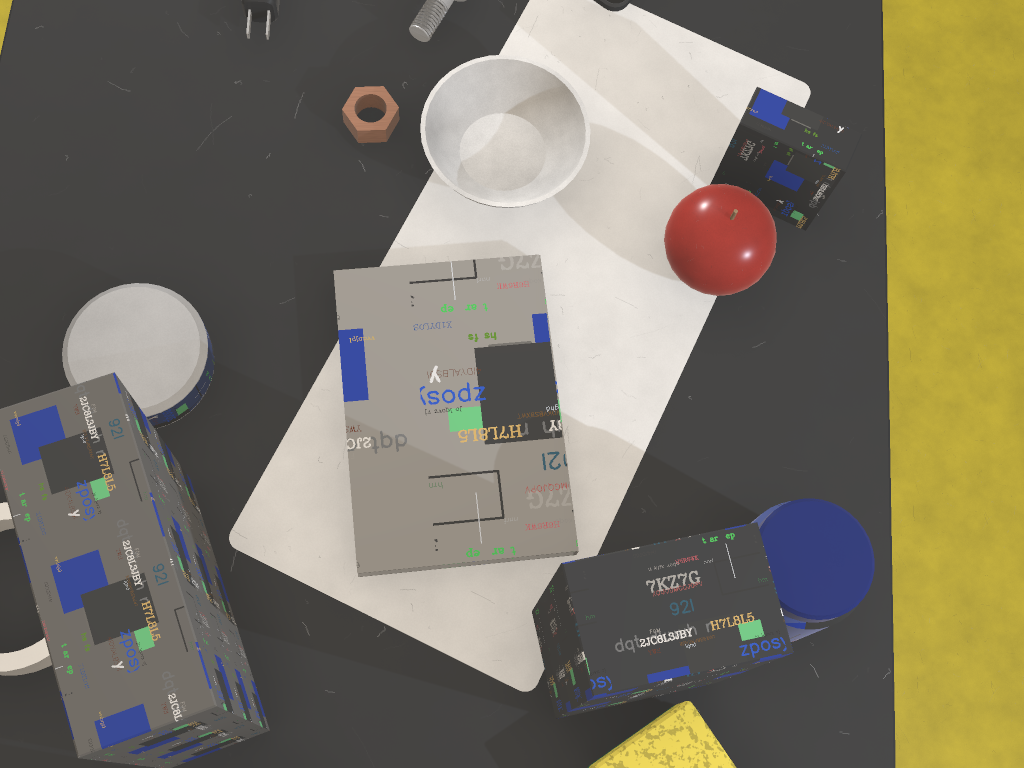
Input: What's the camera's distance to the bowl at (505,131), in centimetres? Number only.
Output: 86.4
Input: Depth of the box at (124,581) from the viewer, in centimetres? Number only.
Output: 55.8
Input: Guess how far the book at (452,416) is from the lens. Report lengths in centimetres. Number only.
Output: 79.1
